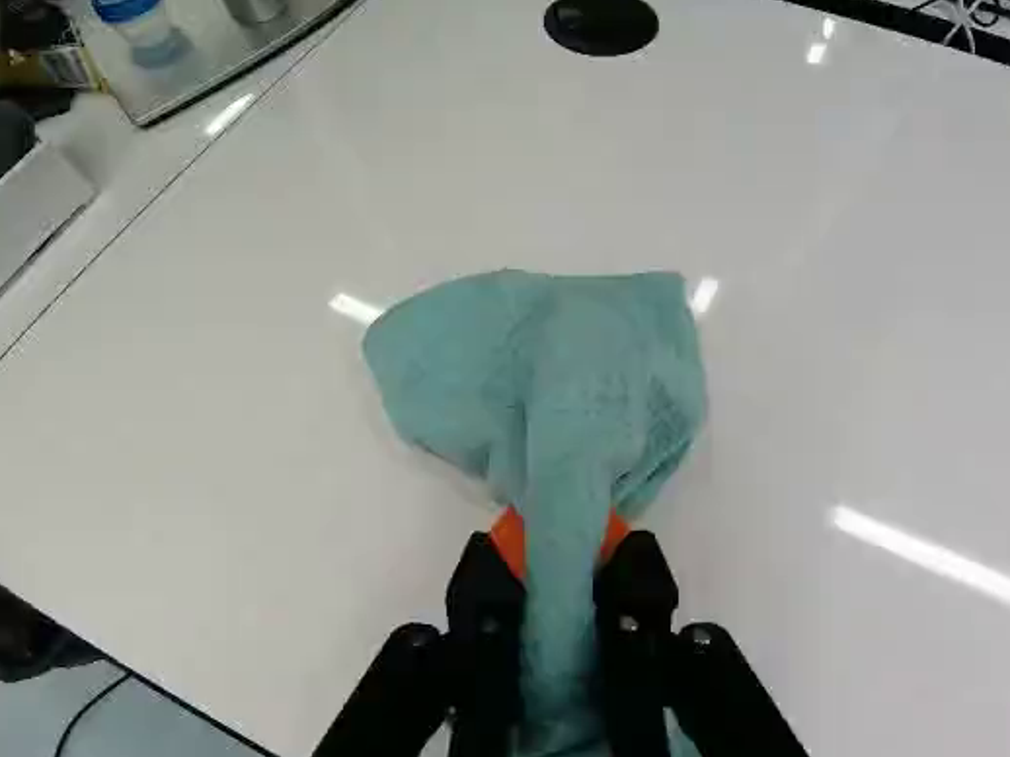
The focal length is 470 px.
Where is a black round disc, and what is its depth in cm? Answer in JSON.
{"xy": [601, 22], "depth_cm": 35.6}
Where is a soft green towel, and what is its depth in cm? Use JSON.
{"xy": [502, 344], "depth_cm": 19.4}
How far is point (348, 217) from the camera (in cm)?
28.3
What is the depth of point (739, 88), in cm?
32.8
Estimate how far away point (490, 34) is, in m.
0.35
